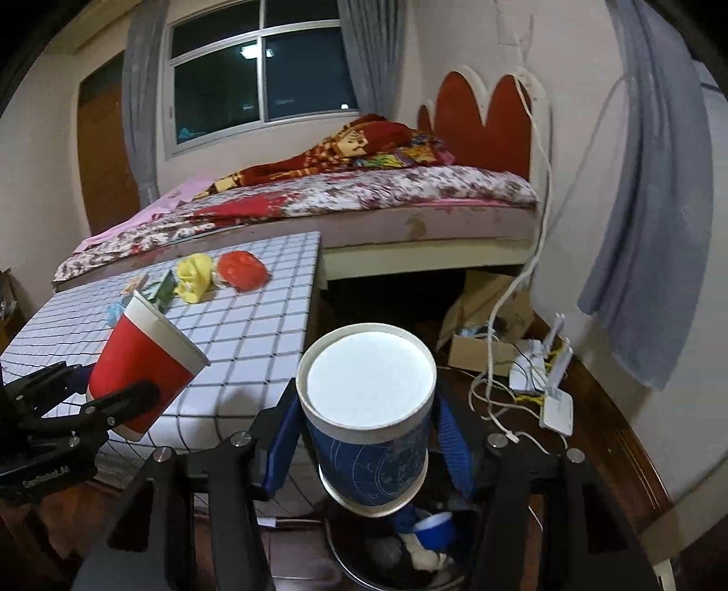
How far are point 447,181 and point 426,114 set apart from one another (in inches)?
48.95

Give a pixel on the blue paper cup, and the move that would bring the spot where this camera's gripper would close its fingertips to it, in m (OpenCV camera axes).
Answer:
(371, 428), offset (0.000, -0.001, -0.047)

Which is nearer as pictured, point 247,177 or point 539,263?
point 539,263

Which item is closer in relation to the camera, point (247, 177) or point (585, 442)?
point (585, 442)

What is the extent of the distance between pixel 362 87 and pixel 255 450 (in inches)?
87.06

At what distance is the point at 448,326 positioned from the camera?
0.912 metres

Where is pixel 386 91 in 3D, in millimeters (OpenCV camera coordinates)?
(140, -1613, 1562)

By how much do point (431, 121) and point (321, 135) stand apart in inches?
32.46

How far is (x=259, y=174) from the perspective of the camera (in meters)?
1.403

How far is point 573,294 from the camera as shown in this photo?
70.4cm

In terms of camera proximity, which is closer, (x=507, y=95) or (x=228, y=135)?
(x=507, y=95)

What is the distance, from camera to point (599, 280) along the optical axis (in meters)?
0.440

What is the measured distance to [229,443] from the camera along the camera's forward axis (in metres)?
0.070

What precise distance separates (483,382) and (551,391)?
0.211 m

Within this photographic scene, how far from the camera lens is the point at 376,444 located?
0.086 m

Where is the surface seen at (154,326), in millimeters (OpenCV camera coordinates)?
(-118, 7, 123)

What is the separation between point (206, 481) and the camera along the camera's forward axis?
0.197ft

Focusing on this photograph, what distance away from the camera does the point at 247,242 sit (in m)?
0.688
